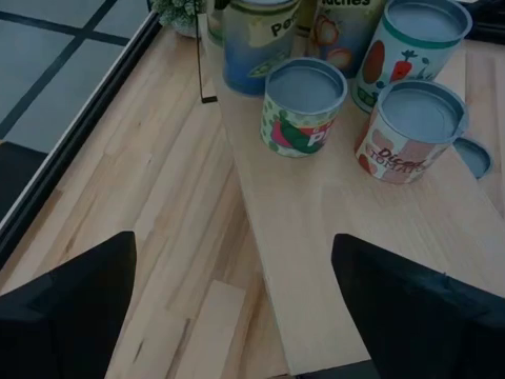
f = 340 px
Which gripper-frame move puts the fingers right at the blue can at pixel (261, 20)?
The fingertips will meet the blue can at pixel (261, 20) after a gripper-frame move of 29 millimetres to the right, 92 millimetres up and 202 millimetres forward.
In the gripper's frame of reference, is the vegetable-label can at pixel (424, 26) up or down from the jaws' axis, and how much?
According to the wrist camera, the vegetable-label can at pixel (424, 26) sits relative to the claw's center line at 88 millimetres up.
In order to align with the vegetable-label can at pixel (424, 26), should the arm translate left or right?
From the hand's current position, the vegetable-label can at pixel (424, 26) is to the right.
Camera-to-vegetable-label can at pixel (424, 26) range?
The estimated depth of the vegetable-label can at pixel (424, 26) from the camera is 268 millimetres.
